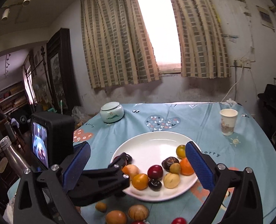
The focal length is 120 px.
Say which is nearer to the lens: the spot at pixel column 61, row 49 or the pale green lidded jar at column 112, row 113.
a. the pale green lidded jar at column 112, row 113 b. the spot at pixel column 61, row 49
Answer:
a
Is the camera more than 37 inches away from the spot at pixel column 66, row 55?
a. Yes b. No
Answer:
a
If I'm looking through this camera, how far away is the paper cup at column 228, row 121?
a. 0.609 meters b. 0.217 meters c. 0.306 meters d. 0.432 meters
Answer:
c
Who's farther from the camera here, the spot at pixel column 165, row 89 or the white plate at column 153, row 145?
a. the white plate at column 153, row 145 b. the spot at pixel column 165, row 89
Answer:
b
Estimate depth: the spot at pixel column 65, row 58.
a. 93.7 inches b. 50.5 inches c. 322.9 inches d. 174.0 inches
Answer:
b
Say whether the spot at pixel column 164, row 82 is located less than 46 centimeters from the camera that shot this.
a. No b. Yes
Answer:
a
